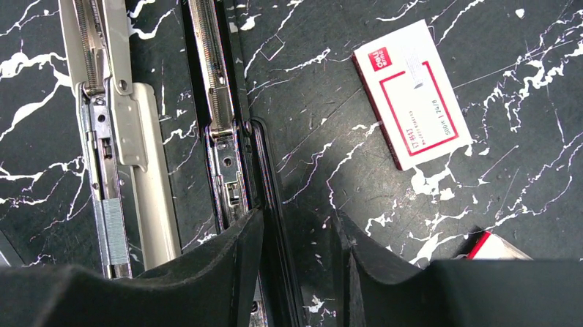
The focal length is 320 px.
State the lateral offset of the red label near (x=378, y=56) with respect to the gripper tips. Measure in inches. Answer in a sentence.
The lateral move that lines the hand up with the red label near (x=378, y=56) is 1.7in right.

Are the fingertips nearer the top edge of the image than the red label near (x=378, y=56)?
No.

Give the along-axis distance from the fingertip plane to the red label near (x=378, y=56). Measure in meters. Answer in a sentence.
The approach-axis offset between the TCP and the red label near (x=378, y=56) is 0.070m.

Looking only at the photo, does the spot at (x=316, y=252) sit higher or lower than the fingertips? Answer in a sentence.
The spot at (x=316, y=252) is lower in the photo.

